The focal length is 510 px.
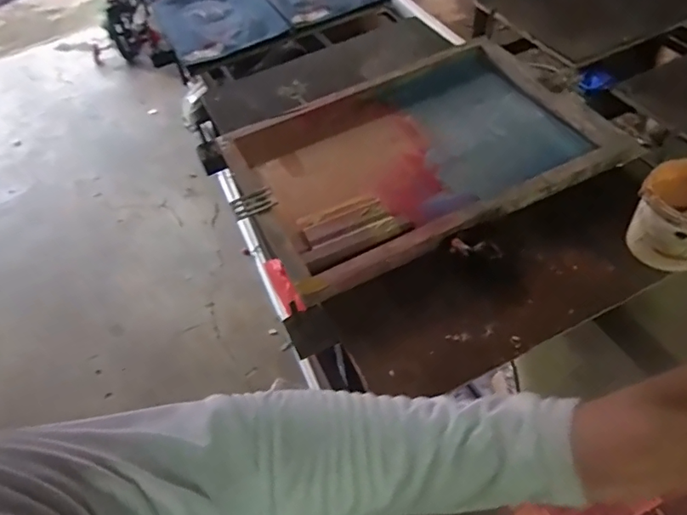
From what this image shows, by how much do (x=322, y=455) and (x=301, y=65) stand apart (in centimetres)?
108.7

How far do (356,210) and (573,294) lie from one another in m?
0.378

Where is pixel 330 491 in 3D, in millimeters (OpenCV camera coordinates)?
(-10, 167, 362)

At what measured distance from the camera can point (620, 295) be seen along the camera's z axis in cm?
78.5

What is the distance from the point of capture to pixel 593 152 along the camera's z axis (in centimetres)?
91.4

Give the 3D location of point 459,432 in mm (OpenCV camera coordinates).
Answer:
(74, 112, 328)

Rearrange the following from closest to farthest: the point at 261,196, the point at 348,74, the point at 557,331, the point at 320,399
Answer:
1. the point at 320,399
2. the point at 557,331
3. the point at 261,196
4. the point at 348,74

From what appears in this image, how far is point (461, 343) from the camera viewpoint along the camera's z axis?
2.478 feet

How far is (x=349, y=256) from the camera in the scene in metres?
0.843

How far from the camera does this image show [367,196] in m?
0.940

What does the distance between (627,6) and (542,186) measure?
3.361 feet

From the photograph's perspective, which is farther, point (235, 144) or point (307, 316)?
point (235, 144)

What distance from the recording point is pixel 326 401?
1.255 ft

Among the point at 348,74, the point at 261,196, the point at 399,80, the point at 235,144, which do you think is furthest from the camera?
the point at 348,74

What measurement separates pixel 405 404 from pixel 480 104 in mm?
904

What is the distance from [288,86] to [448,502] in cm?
112.4

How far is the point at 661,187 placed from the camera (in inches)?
30.96

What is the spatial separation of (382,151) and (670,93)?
2.076ft

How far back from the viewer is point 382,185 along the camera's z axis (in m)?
0.964

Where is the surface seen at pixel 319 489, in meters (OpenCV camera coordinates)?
(-0.018, 0.165, 0.361)

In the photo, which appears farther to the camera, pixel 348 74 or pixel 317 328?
pixel 348 74

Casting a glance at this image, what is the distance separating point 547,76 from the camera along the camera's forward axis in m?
1.064
